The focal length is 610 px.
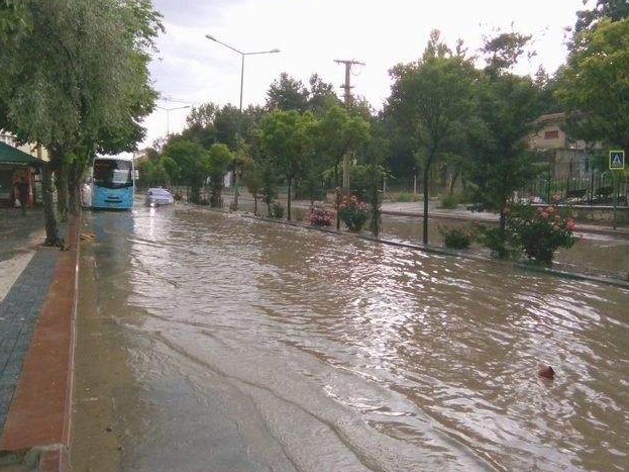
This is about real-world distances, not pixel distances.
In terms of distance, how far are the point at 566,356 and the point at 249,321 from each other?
3984mm

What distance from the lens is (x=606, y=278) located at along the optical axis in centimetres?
1228

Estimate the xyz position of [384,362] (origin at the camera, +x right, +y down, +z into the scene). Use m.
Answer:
(0.75, 1.36, 6.57)

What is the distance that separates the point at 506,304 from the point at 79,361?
21.6 ft

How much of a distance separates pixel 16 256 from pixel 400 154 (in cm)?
4625

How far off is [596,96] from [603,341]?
228 inches

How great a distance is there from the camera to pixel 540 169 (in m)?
14.4

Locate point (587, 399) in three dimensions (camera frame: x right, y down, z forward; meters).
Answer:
(2.52, 1.51, 5.64)

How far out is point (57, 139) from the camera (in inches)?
481

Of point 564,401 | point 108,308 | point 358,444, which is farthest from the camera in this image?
point 108,308

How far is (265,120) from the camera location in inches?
1194

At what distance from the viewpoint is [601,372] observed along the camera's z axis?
6441 mm

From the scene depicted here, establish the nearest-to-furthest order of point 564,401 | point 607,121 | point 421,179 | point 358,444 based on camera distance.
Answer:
point 358,444 → point 564,401 → point 607,121 → point 421,179

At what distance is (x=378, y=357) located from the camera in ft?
22.1

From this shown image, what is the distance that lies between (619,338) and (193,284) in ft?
22.7

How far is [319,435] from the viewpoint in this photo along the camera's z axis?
4696 mm

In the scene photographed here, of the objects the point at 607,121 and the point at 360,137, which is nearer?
the point at 607,121

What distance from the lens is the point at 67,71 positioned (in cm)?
1163

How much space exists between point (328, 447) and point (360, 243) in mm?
15353

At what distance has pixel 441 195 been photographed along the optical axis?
40.7 meters

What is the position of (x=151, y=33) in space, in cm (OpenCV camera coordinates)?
(-468, -582, 1765)

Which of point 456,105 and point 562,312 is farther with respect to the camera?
point 456,105

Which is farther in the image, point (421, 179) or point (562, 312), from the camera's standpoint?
point (421, 179)
